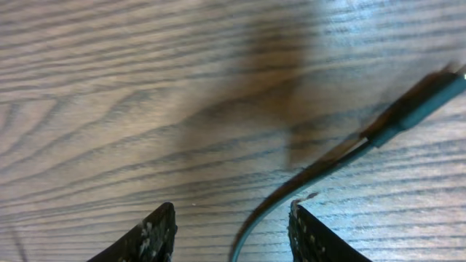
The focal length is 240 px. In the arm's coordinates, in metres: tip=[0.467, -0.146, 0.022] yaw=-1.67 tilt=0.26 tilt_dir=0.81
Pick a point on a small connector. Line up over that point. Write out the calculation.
Small connector: pixel (442, 84)
Going straight down, the gripper lands at: (243, 183)
Gap right in the image ~ 0.074 m
Gap up in the image ~ 0.052 m
Image right, in the arm's axes = (cos(yaw), sin(yaw)) = (cos(-1.67), sin(-1.67)) = (-0.099, -0.995)
Image up, in the arm's axes = (-sin(yaw), cos(yaw)) = (0.995, -0.099)
Move = gap right * image right + gap up * image up = 0.074 * (-0.099, -0.995) + 0.052 * (0.995, -0.099) = (0.044, -0.079) m
New position = tip + move = (0.467, -0.146) + (0.044, -0.079) = (0.511, -0.225) m
Length of the move = sqrt(0.044**2 + (-0.079)**2) = 0.090 m
Lined up before moving (within 0.02 m)? 0.090 >= 0.02, so no
